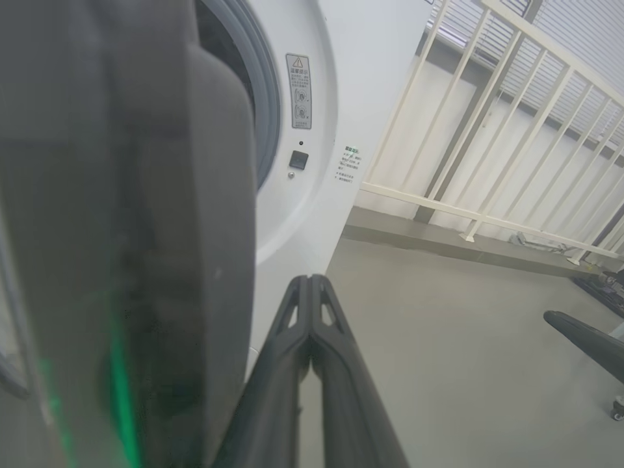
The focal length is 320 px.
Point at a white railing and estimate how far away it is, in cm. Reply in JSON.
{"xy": [567, 215], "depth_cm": 153.5}
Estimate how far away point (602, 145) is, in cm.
134.5
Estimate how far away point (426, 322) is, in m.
0.985
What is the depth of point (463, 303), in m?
1.150
